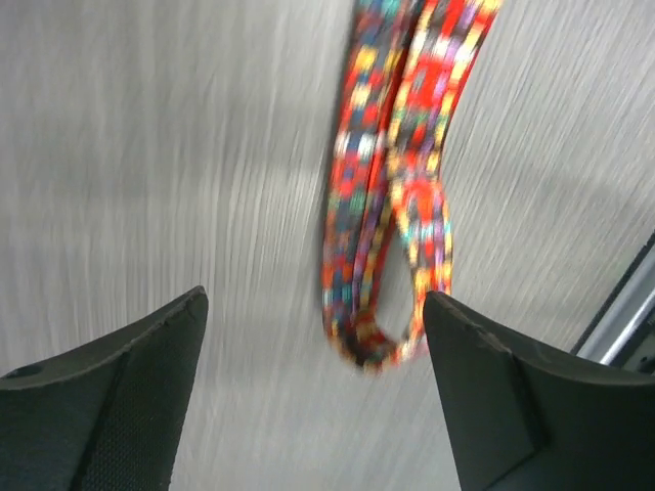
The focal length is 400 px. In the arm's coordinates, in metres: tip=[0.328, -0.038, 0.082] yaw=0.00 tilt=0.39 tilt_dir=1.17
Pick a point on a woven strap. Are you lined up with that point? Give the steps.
Woven strap: pixel (415, 48)
Spot straight below the gripper: (299, 217)
Error right in the picture ~ 0.051 m
Error up in the picture ~ 0.079 m
Picture right, in the arm's axes = (cos(yaw), sin(yaw)) = (cos(0.00), sin(0.00)) = (1.000, 0.000)
Picture up, in the arm's axes = (-sin(yaw), cos(yaw)) = (0.000, 1.000)
Move = error right * picture right + error up * picture up = 0.051 * (1.000, 0.000) + 0.079 * (0.000, 1.000) = (0.051, 0.079) m
Target = tip + move = (0.328, -0.038) + (0.051, 0.079) = (0.379, 0.041) m
Length of the move = sqrt(0.051**2 + 0.079**2) = 0.094 m
Lined up (within 0.02 m)? 0.094 >= 0.02, so no
